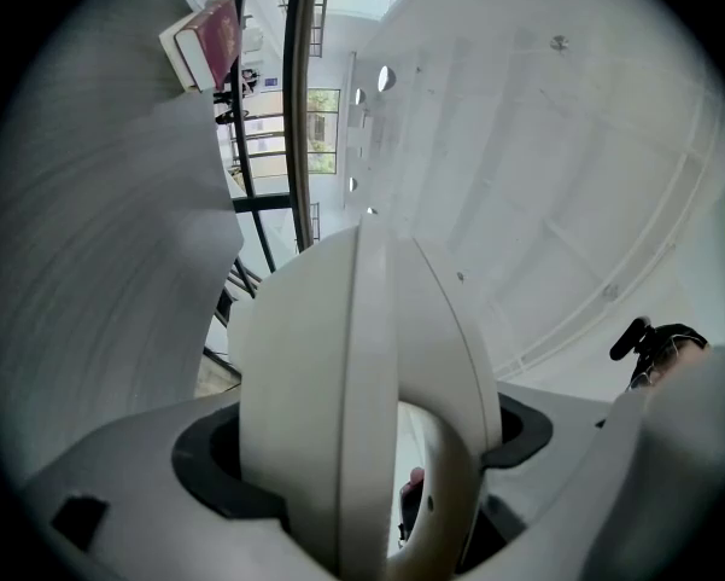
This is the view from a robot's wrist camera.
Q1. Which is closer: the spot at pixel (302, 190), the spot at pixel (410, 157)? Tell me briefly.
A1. Pretty sure it's the spot at pixel (302, 190).

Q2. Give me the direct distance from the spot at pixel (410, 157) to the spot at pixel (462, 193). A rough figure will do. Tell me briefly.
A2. My estimate is 2.2 m.

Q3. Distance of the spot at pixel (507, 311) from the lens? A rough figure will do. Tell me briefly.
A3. The spot at pixel (507, 311) sits about 2.4 m away.

